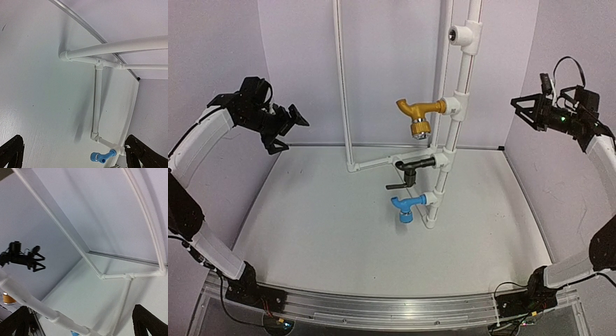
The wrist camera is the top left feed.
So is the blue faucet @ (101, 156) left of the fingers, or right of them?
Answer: Right.
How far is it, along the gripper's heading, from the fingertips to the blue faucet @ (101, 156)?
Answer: 15 cm.
